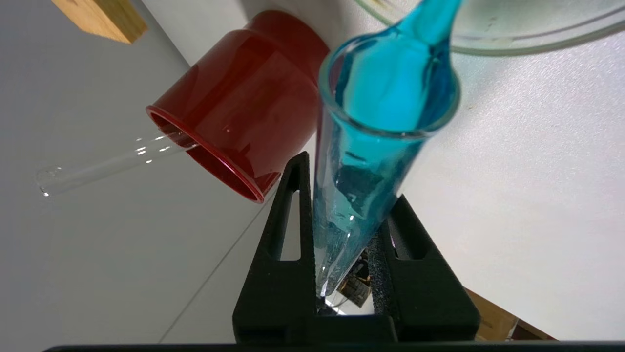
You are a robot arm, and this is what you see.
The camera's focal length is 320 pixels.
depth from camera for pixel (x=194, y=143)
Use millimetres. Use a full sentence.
Pixel (x=194, y=143) appears at a camera distance of 196 millimetres.
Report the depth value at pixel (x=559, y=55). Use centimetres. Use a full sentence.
Seen from the camera, pixel (x=559, y=55) lies at a depth of 10.8 centimetres.
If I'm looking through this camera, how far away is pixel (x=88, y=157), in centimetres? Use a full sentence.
In camera coordinates, pixel (x=88, y=157) has a depth of 31.7 centimetres.
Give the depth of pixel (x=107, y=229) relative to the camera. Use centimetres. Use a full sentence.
Pixel (x=107, y=229) sits 36.4 centimetres from the camera.
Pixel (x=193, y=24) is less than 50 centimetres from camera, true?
yes
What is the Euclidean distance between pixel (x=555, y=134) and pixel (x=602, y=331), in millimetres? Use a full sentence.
From pixel (x=555, y=134) to pixel (x=602, y=331) it is 227 millimetres.
